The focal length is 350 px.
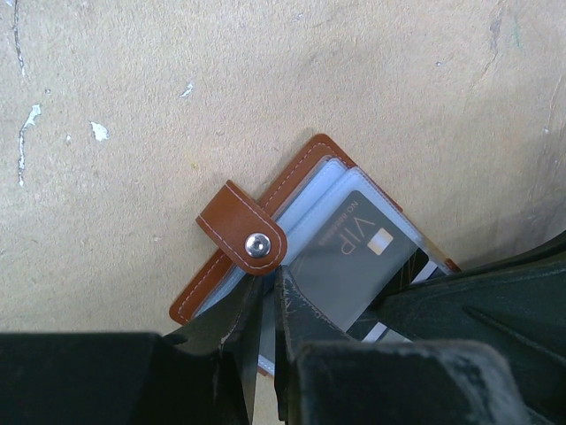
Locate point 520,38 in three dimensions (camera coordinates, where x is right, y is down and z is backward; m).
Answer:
(0.118, -0.090, -0.172)

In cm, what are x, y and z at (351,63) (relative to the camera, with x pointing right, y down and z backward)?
(2.8, -6.7, -15.1)

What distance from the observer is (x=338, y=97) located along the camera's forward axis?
0.500 ft

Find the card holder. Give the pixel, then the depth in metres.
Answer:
(232, 221), 0.139 metres

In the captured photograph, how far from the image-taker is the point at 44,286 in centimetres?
13.4

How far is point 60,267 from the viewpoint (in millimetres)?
135

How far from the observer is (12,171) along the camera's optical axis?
0.407 feet

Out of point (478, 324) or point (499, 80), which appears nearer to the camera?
point (478, 324)

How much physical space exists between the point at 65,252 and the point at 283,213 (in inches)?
3.46

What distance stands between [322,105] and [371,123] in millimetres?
26

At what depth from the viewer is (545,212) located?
0.20 m

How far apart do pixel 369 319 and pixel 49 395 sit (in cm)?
15.1

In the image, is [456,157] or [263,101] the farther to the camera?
[456,157]

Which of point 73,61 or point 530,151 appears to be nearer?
point 73,61

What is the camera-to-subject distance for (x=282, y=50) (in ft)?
0.47

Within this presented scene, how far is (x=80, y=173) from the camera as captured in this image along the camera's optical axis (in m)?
0.13

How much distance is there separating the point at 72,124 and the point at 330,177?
10.2 centimetres

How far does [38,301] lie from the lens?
135 mm
